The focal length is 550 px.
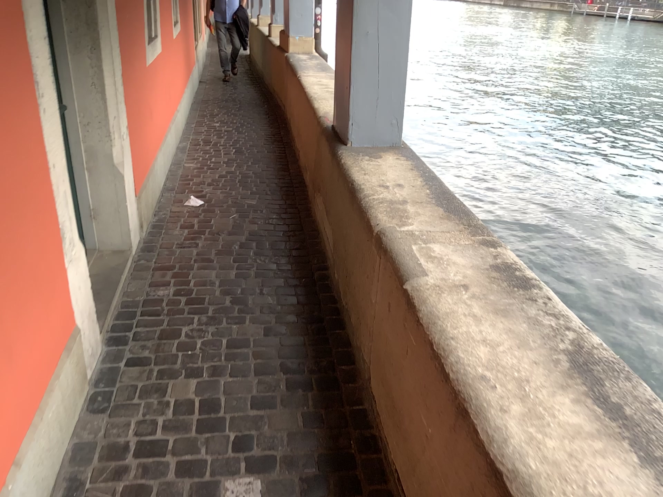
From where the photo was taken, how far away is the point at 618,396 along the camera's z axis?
1166 mm

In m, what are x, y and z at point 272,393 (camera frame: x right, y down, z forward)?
(-0.20, 0.54, 2.04)

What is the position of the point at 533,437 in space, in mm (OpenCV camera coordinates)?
(391, 356, 1039)

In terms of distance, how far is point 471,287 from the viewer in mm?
1570

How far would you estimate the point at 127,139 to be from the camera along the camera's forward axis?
2805mm

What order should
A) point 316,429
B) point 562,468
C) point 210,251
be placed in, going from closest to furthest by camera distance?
point 562,468
point 316,429
point 210,251

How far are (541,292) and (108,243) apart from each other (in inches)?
89.4

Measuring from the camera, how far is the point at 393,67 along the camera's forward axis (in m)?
2.76

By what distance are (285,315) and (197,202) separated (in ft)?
5.15

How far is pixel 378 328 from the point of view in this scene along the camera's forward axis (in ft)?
6.33

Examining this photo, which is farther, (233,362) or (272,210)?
(272,210)

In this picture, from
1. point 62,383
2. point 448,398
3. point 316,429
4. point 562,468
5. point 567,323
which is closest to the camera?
point 562,468

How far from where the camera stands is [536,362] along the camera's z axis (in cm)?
126

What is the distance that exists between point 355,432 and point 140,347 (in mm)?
965

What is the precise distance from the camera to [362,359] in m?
2.17

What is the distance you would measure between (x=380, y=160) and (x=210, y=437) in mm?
1471

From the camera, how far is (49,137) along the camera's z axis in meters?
1.63

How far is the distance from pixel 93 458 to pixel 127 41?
210 centimetres

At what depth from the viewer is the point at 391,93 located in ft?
9.24

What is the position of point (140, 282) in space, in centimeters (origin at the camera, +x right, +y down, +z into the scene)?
(-93, 17, 276)

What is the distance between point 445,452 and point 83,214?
2.12 metres

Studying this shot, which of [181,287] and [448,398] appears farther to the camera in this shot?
[181,287]

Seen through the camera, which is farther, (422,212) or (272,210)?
(272,210)
